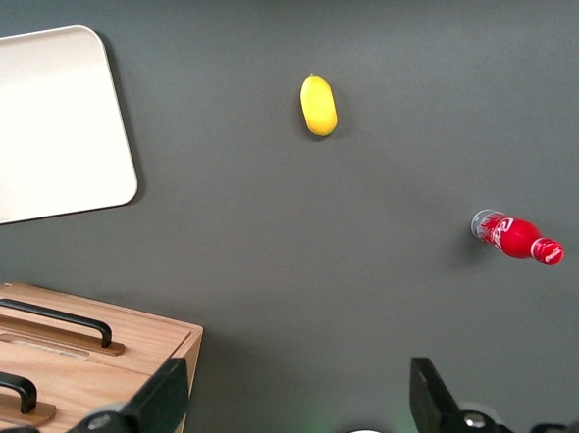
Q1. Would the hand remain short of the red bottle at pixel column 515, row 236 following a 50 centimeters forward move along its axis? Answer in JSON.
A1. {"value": false}

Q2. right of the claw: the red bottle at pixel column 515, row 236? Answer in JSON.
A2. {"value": true}

